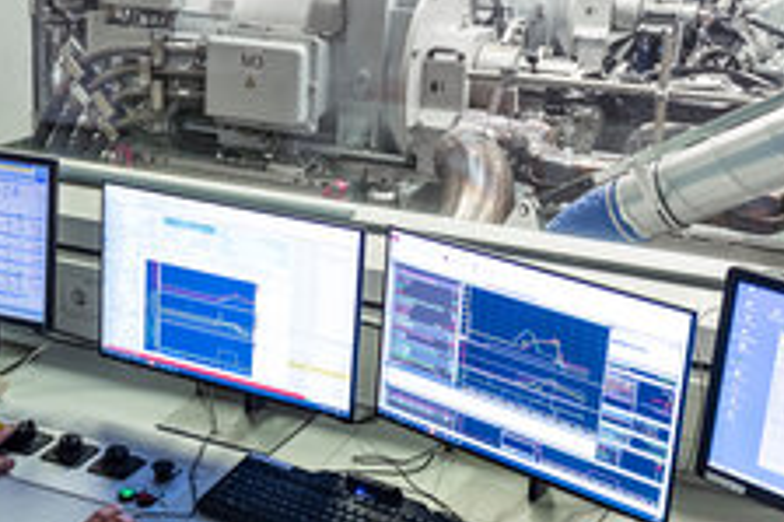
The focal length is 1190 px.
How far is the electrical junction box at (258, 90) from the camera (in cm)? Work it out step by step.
Edges: (204, 82), (326, 82)
Real size: about 31.8 cm
Apparent size = 326 - 204 = 122 px
Distance = focal length * real size / apparent size = 1190 * 31.8 / 122 = 310.2 cm
